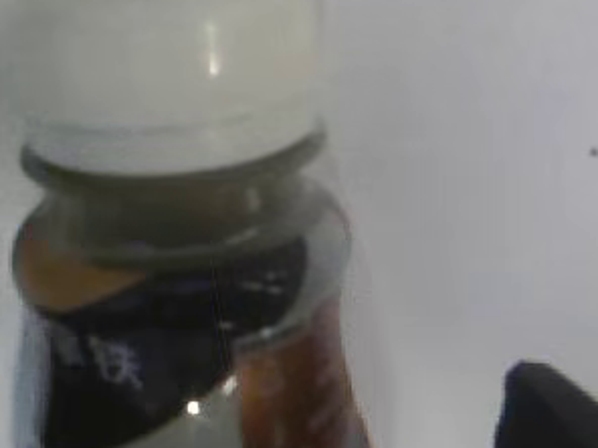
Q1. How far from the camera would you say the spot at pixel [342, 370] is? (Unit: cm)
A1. about 11.9 cm

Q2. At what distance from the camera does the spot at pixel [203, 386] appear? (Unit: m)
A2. about 0.102 m

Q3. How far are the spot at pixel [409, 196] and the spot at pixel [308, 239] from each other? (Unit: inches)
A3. about 1.8 in

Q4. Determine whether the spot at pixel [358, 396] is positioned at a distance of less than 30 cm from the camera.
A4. yes

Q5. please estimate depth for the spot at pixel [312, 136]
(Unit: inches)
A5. about 5.4 in

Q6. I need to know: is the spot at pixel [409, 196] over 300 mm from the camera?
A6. no

